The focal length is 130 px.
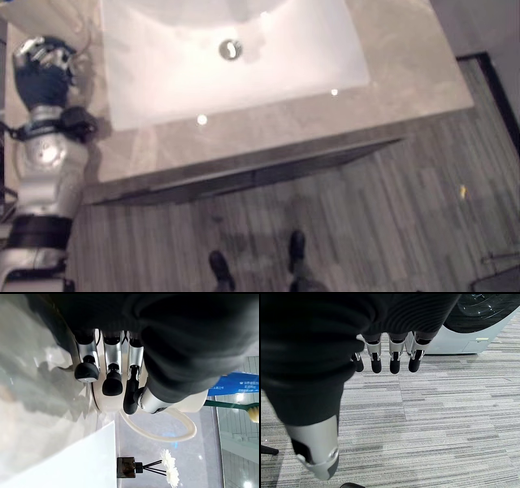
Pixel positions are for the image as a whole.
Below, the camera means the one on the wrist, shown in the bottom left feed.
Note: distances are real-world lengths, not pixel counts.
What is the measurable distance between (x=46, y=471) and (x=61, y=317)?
0.097 metres

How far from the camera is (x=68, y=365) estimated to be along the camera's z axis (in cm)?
9.8

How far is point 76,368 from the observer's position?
0.362ft

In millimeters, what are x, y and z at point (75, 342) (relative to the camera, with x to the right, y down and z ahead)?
(-46, -46, 102)

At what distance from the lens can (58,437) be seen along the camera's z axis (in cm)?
8.2

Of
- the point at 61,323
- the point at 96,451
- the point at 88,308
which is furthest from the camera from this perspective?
the point at 96,451

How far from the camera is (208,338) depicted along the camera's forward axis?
0.139 feet

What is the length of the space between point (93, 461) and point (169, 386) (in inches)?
5.21

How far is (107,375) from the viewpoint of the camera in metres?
0.146

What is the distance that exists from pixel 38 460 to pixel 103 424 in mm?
143

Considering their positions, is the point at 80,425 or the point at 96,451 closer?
the point at 80,425

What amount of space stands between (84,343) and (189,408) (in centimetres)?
14.5

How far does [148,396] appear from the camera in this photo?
95 mm

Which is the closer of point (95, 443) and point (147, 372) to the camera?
point (147, 372)

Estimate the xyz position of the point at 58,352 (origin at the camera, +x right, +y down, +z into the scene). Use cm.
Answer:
(-4.9, -3.1, 8.4)

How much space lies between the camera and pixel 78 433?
0.113m

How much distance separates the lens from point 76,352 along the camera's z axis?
0.116 meters

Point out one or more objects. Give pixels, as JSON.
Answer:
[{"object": "cream cup", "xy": [121, 399]}, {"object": "blue paste tube", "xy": [236, 384]}, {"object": "green-handled brush", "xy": [235, 403]}]
